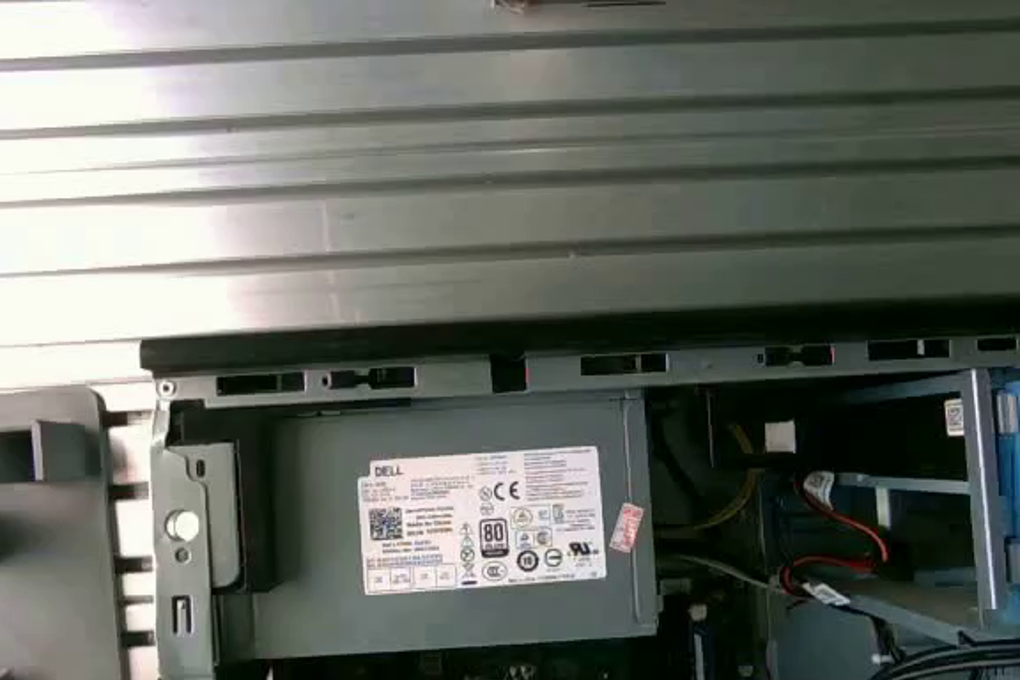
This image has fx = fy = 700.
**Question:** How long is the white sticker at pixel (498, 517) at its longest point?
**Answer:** 7.7 cm

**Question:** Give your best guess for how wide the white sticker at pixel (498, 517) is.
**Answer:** 4.2 cm

